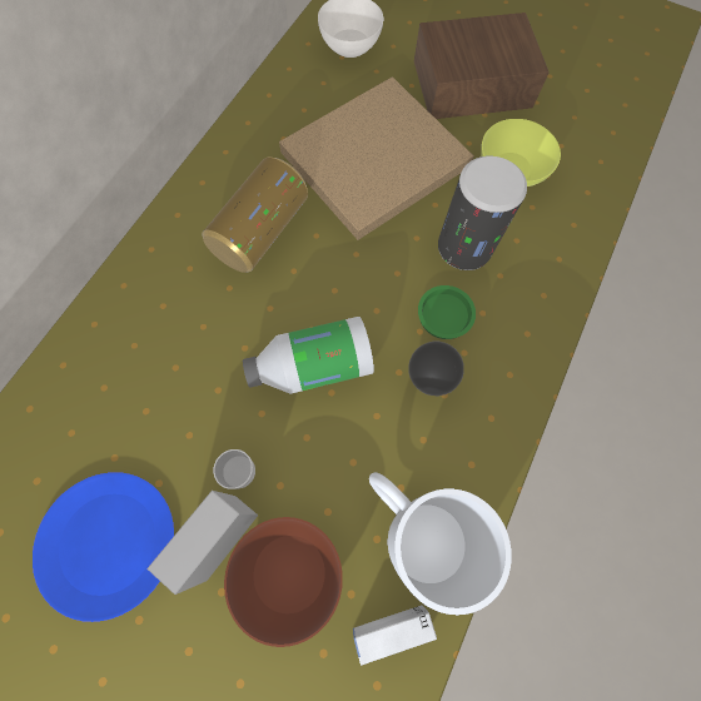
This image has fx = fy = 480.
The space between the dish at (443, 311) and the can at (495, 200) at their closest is 3 centimeters.
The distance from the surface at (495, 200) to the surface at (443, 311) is 14 centimeters.
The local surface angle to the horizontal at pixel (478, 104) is 90 deg.
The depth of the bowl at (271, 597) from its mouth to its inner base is 5 centimeters.
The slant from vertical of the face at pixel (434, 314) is 90 deg.
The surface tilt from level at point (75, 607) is 21 deg.
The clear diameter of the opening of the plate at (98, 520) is 13 centimeters.
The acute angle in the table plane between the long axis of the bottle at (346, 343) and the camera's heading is 73 deg.
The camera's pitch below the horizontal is 70 deg.
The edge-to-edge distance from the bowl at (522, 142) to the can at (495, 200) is 6 centimeters.
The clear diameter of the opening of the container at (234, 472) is 3 centimeters.
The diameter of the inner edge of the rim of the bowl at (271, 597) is 10 centimeters.
